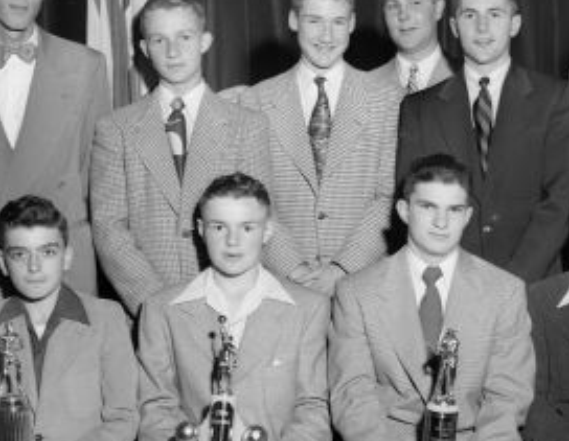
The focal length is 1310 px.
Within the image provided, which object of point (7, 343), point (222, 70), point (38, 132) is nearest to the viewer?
point (7, 343)

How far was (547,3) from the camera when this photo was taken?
692 cm

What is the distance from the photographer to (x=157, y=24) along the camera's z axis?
13.2ft

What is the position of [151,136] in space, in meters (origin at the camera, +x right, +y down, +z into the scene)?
(-0.40, -0.25, 4.06)

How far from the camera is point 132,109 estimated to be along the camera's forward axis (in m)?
4.11

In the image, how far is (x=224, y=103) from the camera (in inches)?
163

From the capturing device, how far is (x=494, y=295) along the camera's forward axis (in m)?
3.56

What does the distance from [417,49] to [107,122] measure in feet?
3.73

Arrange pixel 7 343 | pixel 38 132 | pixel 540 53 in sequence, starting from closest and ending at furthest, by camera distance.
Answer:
pixel 7 343
pixel 38 132
pixel 540 53

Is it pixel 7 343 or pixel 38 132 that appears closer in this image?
pixel 7 343

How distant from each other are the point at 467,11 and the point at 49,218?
4.82 feet

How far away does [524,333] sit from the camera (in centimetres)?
357

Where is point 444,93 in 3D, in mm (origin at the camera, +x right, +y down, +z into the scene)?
(508, -404, 4172)

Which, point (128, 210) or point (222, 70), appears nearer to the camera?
point (128, 210)

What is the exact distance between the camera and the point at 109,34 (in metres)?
4.43

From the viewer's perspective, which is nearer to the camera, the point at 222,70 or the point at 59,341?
the point at 59,341

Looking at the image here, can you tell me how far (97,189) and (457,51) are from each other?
9.67ft

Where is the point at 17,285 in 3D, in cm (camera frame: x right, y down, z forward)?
(-73, 18, 366)

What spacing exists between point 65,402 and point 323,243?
1.02 metres

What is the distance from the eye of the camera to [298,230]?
4.19m

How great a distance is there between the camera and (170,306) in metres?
3.63

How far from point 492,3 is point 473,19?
77mm

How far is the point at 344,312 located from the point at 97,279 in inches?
52.3
